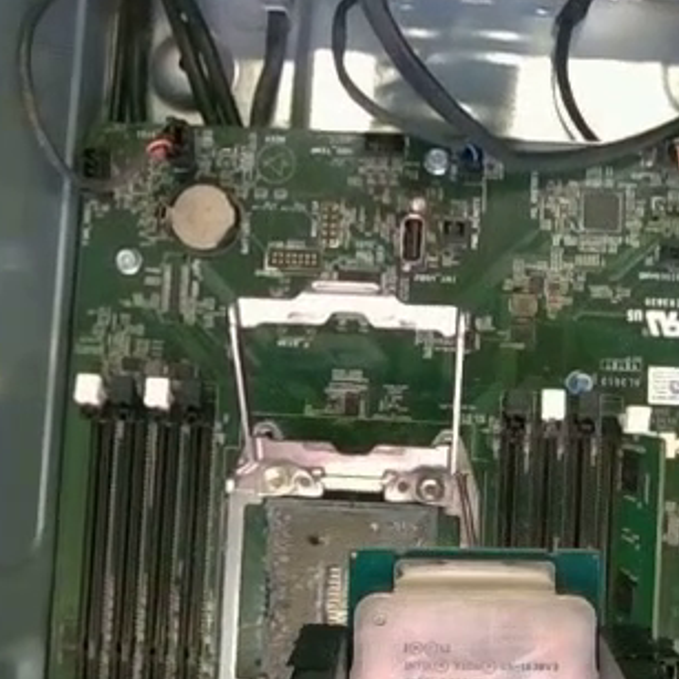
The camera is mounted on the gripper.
(1) Where in the image can you see a coin cell battery? If it isn't there, say 'missing'.
Solution: (200, 213)
